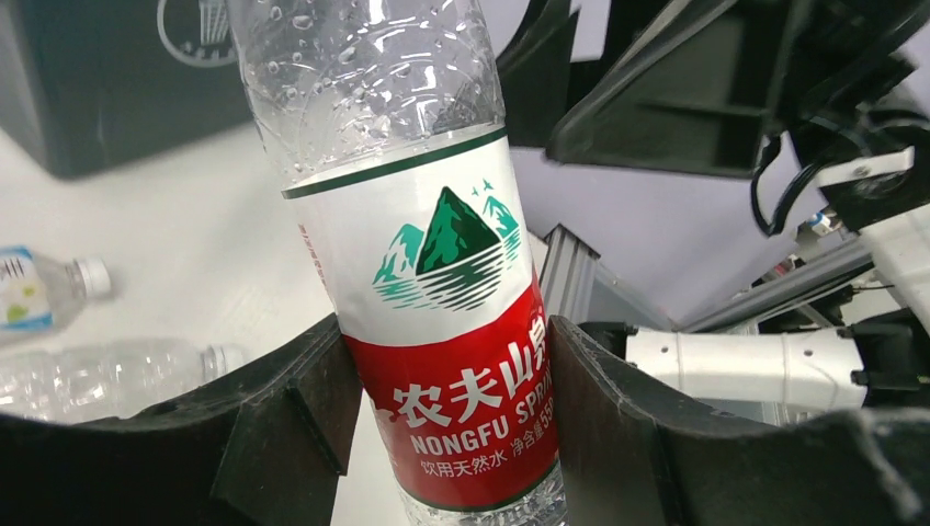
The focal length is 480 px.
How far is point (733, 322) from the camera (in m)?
0.786
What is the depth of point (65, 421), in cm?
34.6
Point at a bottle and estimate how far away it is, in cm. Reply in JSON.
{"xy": [370, 73], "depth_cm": 9.8}
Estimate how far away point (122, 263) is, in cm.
41.7
